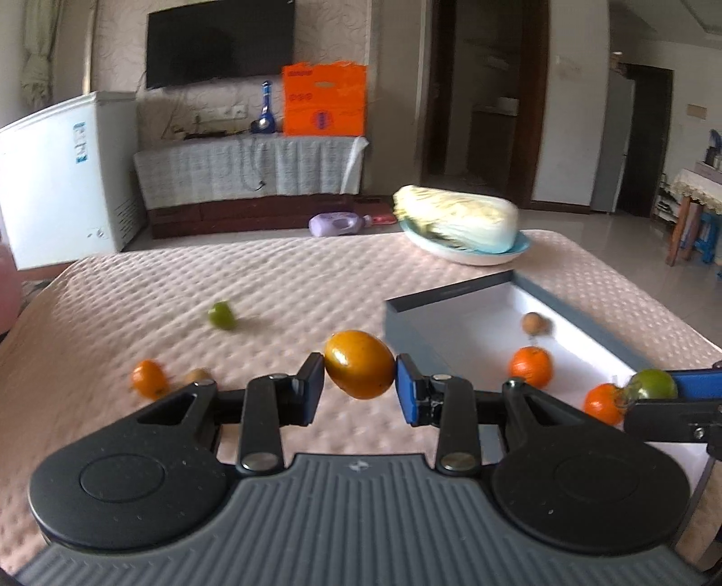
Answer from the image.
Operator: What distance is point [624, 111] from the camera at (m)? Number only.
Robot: 2.19
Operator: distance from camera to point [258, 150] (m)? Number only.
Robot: 1.53
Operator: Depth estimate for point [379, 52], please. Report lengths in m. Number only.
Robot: 1.72
